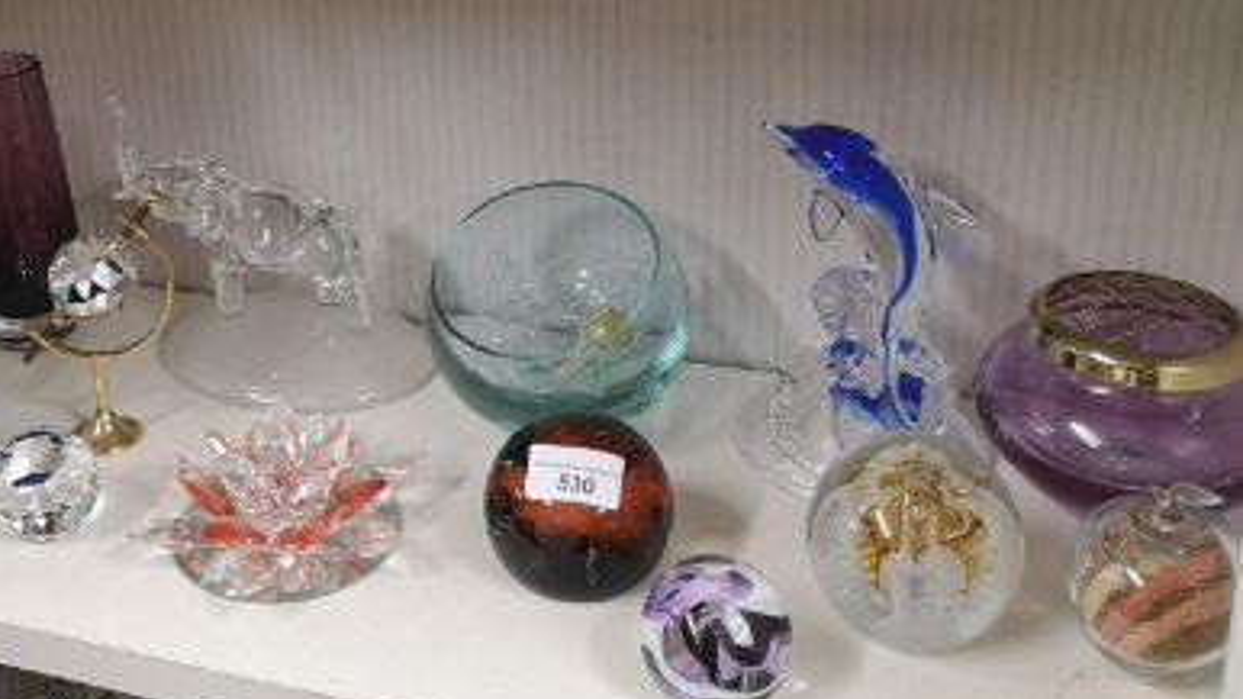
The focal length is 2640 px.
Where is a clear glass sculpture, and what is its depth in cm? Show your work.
Position in the image: (858, 314)
Edges: (809, 491), (880, 149)
Size in pixels = √((880 − 809)² + (491 − 149)²) = 349 px
True size ≈ 15.9 cm
Depth = focal length × true size / size in pixels = 2640 × 15.9 / 349 = 120.3 cm
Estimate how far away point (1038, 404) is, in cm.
119.7
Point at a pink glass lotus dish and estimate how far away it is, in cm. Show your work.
Position in the image: (281, 510)
Edges: (143, 533), (394, 497)
Size in pixels = √((394 − 143)² + (533 − 497)²) = 254 px
True size ≈ 11.5 cm
Depth = focal length × true size / size in pixels = 2640 × 11.5 / 254 = 119.5 cm
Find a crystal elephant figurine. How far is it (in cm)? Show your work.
Position in the image: (246, 227)
Edges: (117, 156), (368, 297)
Size in pixels = √((368 − 117)² + (297 − 156)²) = 288 px
True size ≈ 14.1 cm
Depth = focal length × true size / size in pixels = 2640 × 14.1 / 288 = 129.2 cm
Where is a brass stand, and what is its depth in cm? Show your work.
Position in the image: (104, 413)
Edges: (91, 449), (146, 201)
Size in pixels = √((146 − 91)² + (449 − 201)²) = 254 px
True size ≈ 12.2 cm
Depth = focal length × true size / size in pixels = 2640 × 12.2 / 254 = 126.8 cm
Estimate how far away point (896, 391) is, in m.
1.203
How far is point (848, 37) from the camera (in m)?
1.232
